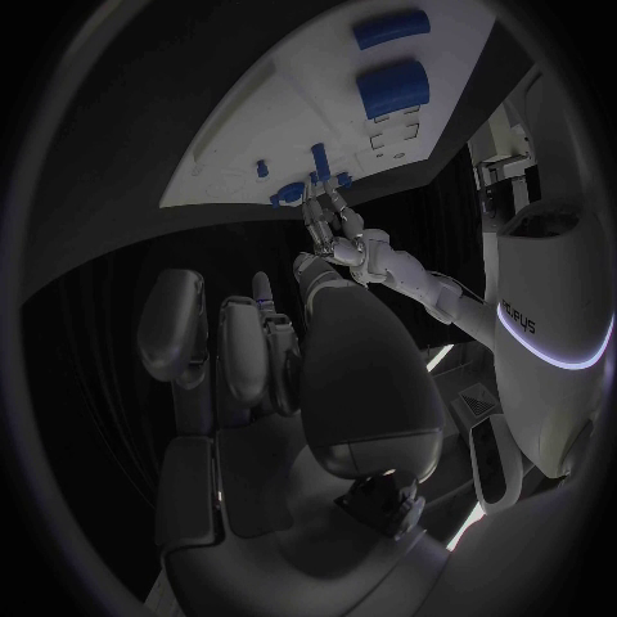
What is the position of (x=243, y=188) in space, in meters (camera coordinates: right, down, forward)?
(-0.101, -0.160, 0.254)

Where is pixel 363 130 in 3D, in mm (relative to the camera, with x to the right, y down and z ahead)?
(79, -192, 179)

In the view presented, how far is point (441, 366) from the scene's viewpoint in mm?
2038

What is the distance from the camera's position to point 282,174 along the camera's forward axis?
24.0 cm

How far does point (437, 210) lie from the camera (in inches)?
42.24

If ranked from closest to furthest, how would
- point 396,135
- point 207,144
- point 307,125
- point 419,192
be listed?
point 207,144 < point 307,125 < point 396,135 < point 419,192

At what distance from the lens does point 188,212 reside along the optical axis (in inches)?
10.03

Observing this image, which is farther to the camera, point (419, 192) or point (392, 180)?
point (419, 192)

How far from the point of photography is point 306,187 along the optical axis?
335 mm

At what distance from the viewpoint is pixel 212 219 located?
34.3 centimetres

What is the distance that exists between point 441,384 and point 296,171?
2.88 meters

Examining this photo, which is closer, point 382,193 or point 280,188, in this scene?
point 280,188

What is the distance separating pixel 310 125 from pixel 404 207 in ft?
4.76

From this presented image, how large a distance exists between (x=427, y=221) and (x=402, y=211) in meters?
0.22

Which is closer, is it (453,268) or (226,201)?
(226,201)

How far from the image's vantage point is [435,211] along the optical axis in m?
1.09

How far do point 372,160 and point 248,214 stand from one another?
313mm

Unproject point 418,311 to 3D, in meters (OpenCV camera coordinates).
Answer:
(1.096, 0.031, 1.452)

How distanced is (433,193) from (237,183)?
152.4 centimetres

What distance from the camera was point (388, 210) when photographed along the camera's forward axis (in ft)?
4.03

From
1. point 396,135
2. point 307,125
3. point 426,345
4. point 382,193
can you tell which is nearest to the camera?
point 307,125

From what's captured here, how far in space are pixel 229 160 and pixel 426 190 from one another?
5.075 feet

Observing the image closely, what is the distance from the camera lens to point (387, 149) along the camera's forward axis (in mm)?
230
